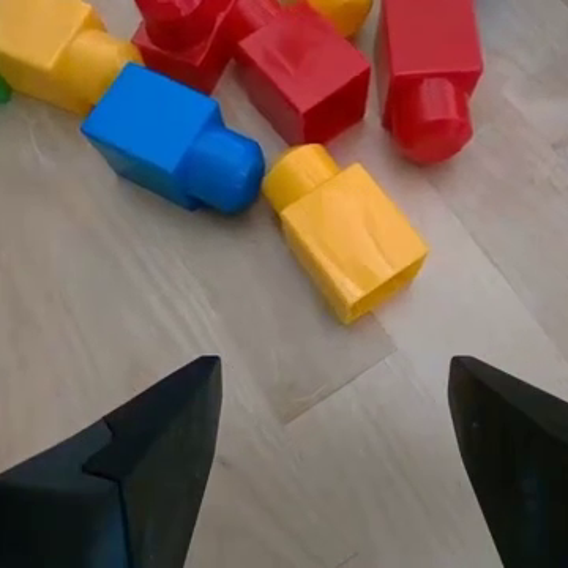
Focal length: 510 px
If someone behind the camera can't find the yellow single-stud brick near column 358, row 246, should I say check to the right or left of the blue block near column 163, row 139? right
Which side of the frame should the arm head for if it wants to touch the blue block near column 163, row 139: right or left? left
